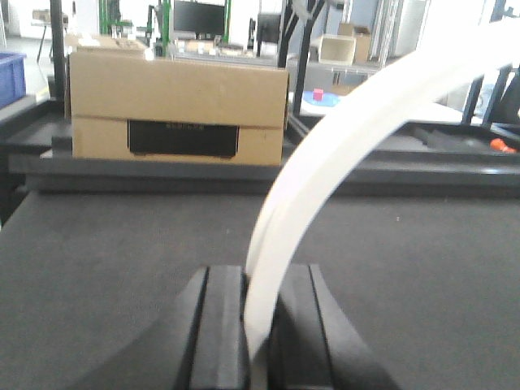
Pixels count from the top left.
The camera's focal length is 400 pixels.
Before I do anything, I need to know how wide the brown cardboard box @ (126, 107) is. It measures about 21.2 cm.
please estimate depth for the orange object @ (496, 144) Somewhere near 193.1 cm.
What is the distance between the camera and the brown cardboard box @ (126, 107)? It's 83.0 cm away.
